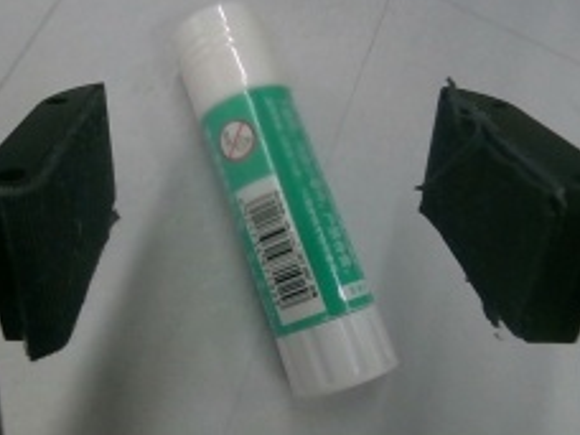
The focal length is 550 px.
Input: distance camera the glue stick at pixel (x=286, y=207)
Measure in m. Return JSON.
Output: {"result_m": 0.124}
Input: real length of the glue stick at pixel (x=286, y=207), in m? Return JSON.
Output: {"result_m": 0.096}
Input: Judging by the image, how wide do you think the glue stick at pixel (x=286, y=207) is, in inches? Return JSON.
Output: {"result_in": 0.9}
